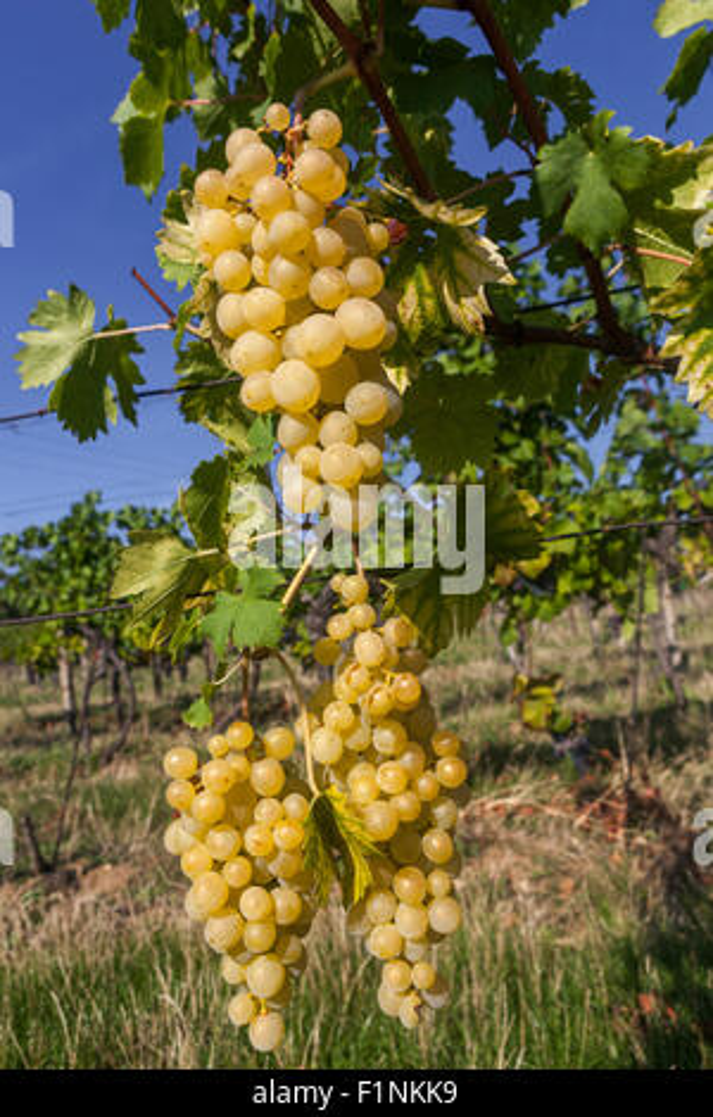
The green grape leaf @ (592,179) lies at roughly 18.0 inches from the camera.
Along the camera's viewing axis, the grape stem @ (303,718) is 15.8 inches out.
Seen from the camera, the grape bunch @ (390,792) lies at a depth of 16.7 inches.
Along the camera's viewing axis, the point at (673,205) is 19.5 inches out.
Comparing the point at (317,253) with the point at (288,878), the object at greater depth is the point at (288,878).
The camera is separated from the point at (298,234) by 13.8 inches.
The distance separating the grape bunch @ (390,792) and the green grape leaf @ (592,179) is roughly 11.3 inches.
